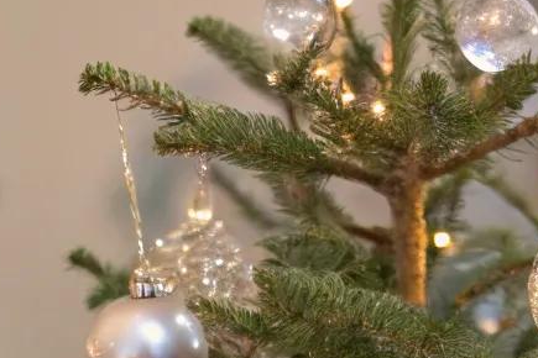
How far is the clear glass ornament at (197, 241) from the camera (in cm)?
148.4
